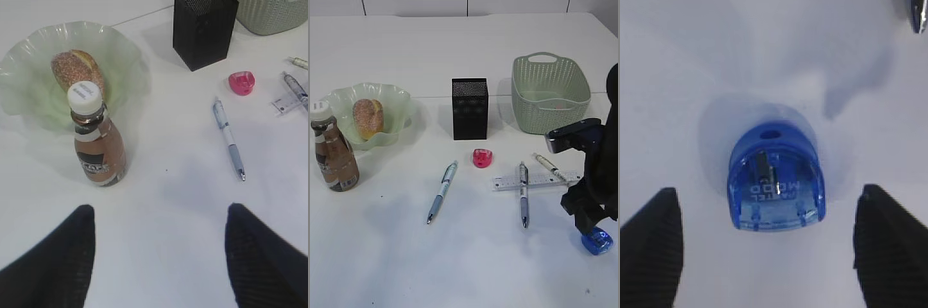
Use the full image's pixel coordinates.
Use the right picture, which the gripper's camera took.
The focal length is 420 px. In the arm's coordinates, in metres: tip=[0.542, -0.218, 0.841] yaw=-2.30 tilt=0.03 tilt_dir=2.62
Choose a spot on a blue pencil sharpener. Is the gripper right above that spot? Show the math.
Blue pencil sharpener: at (774, 177)
Spot straight below the gripper: (764, 144)
Offset right in the image ≈ 0.004 m
Offset up in the image ≈ -0.012 m
Image right, in the arm's axes = (cos(yaw), sin(yaw)) = (cos(-2.30), sin(-2.30)) = (-0.666, -0.746)
Image up, in the arm's axes = (-sin(yaw), cos(yaw)) = (0.746, -0.666)
Move = offset right × image right + offset up × image up = 0.004 × (-0.666, -0.746) + (-0.012) × (0.746, -0.666) = (-0.012, 0.005) m
New position = tip + move = (0.542, -0.218) + (-0.012, 0.005) = (0.530, -0.213) m
Length of the move = √((-0.012)² + 0.005²) = 0.013 m
Lined up (within 0.02 m)? 0.013 < 0.02, so yes
